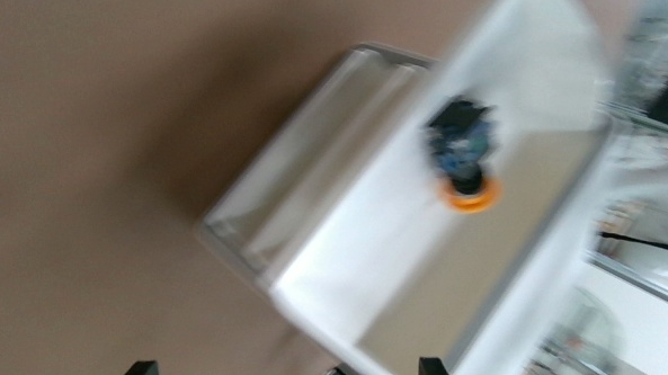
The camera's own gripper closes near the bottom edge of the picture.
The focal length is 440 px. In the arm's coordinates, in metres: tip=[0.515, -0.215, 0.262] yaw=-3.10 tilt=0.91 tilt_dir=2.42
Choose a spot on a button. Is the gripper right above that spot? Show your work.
Button: at (462, 152)
Where the gripper would land: (53, 126)
Error right in the image ≈ 0.248 m
Error up in the image ≈ -0.044 m
Image right, in the arm's axes = (cos(yaw), sin(yaw)) = (cos(-3.10), sin(-3.10)) = (-0.999, -0.042)
Image up, in the arm's axes = (-sin(yaw), cos(yaw)) = (0.042, -0.999)
Move = error right × image right + error up × image up = 0.248 × (-0.999, -0.042) + (-0.044) × (0.042, -0.999) = (-0.250, 0.034) m
New position = tip + move = (0.515, -0.215) + (-0.250, 0.034) = (0.265, -0.181) m
Distance to move = √((-0.250)² + 0.034²) = 0.252 m
Lined up (within 0.02 m)? 0.252 ≥ 0.02, so no
